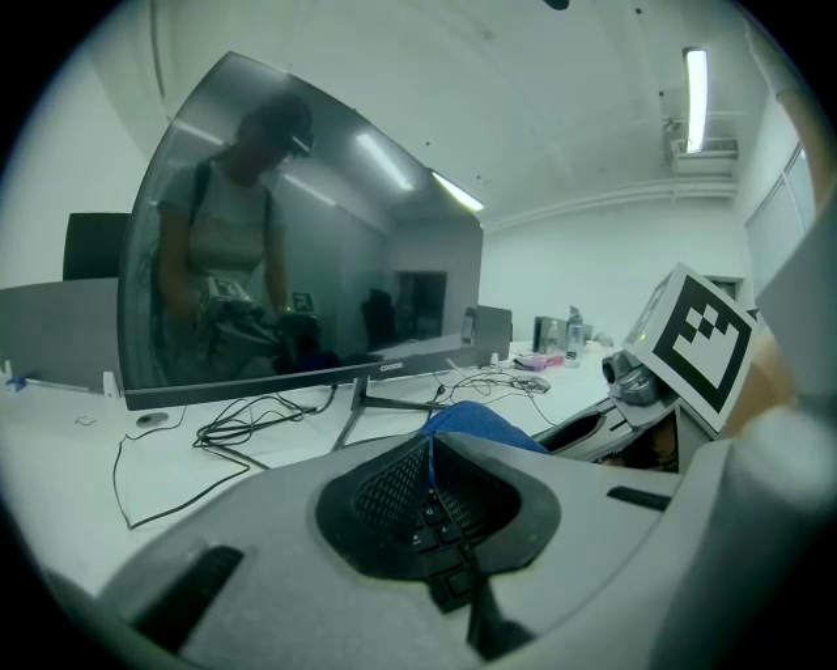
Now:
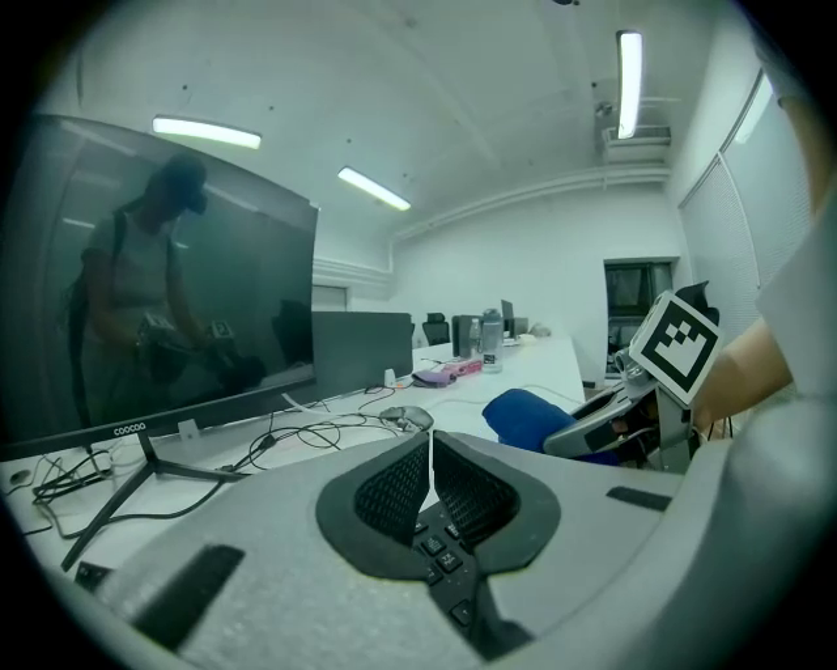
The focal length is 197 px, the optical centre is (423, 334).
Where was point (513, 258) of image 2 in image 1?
[583, 265]
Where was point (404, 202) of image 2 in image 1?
[478, 203]
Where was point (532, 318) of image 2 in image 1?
[597, 327]
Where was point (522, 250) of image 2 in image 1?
[592, 258]
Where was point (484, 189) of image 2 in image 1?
[556, 193]
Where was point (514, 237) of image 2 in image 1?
[585, 244]
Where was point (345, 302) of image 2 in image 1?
hidden
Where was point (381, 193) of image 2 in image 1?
[456, 192]
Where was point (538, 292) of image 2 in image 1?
[605, 302]
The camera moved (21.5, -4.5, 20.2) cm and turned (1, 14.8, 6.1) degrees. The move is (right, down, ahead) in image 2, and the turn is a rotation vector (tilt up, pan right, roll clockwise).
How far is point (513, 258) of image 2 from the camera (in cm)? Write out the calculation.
Match in image 1: (583, 265)
Lens distortion: too large to triangulate
Depth ≈ 274.2 cm
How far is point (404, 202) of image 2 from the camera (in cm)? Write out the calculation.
Match in image 1: (478, 203)
Lens distortion: too large to triangulate
Depth ≈ 260.3 cm
